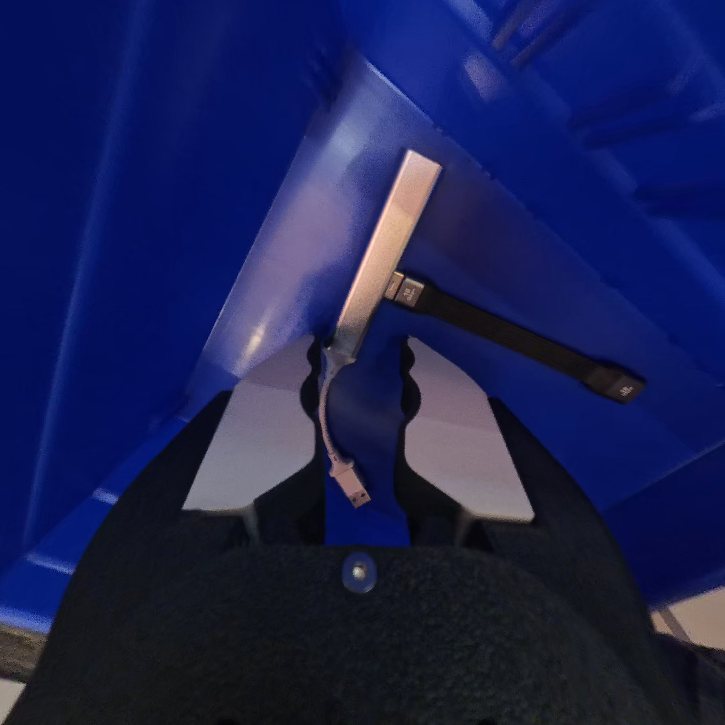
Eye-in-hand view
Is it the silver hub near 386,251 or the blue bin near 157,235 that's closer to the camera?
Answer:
The blue bin
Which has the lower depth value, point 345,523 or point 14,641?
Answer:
Point 345,523
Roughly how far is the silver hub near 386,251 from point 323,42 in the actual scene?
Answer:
About 0.059 metres
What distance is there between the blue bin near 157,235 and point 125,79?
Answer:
About 0.032 metres
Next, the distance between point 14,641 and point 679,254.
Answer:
About 4.210 metres
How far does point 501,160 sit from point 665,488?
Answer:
About 0.212 metres
